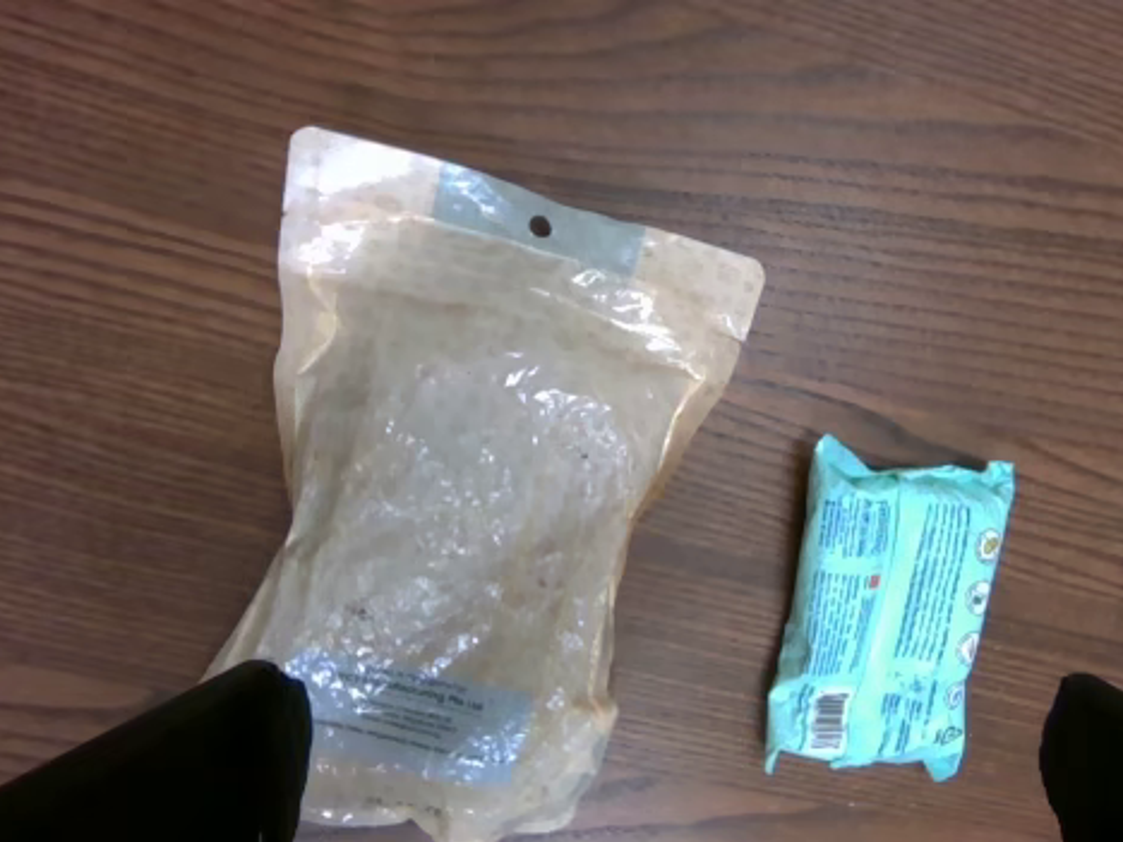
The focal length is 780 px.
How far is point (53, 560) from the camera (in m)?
0.265
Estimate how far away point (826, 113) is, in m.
0.292
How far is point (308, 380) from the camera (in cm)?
24.7
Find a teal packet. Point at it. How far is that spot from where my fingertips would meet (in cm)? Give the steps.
Where the fingertips would meet: at (659, 709), depth ≈ 9.5 cm
Teal packet: at (908, 526), depth ≈ 27.9 cm
Ahead = object depth − fingertip depth = 27.9 − 9.5 = 18.4 cm
Right of the fingertips ≈ 8.7 cm
Down from the fingertips ≈ 0.0 cm
Distance = √(ahead² + right² + down²) = √(18.4² + 8.7² + 0.0²) = 20.4 cm
